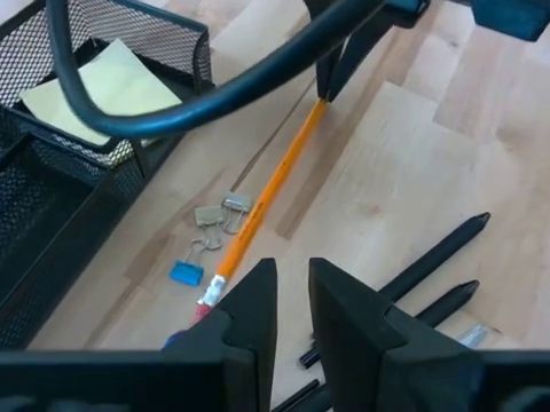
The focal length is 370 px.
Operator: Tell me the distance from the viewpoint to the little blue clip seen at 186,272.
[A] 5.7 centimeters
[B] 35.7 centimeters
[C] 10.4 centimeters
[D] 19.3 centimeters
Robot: [D] 19.3 centimeters
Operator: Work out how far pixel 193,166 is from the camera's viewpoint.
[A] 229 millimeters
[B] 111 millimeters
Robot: [A] 229 millimeters
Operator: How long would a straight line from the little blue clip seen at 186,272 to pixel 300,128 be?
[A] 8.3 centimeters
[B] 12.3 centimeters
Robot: [B] 12.3 centimeters
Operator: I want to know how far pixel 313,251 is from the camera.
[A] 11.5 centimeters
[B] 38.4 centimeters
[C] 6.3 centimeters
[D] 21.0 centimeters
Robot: [D] 21.0 centimeters
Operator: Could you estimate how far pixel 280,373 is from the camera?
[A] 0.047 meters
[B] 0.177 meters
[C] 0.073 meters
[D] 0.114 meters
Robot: [B] 0.177 meters
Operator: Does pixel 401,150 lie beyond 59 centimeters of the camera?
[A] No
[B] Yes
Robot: [A] No
